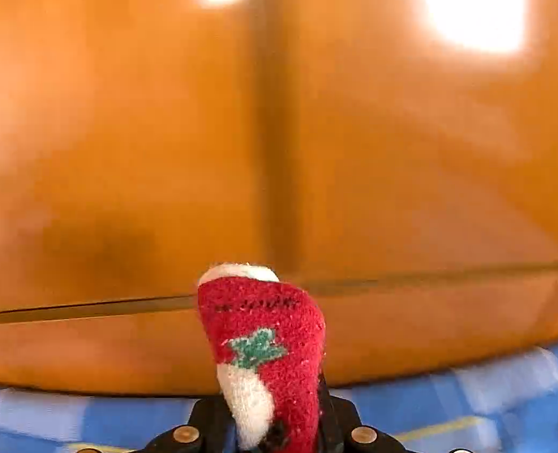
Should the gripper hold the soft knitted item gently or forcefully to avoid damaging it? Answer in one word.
Gently
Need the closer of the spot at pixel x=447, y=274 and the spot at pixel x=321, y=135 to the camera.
The spot at pixel x=321, y=135
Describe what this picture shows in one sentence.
A black gripper holds a small red and white knitted item with a green design, in front of a shiny orange-brown wooden surface with blue checked cloth along the bottom.
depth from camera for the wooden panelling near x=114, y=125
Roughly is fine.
19 cm
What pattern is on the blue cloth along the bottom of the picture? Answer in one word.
Plaid
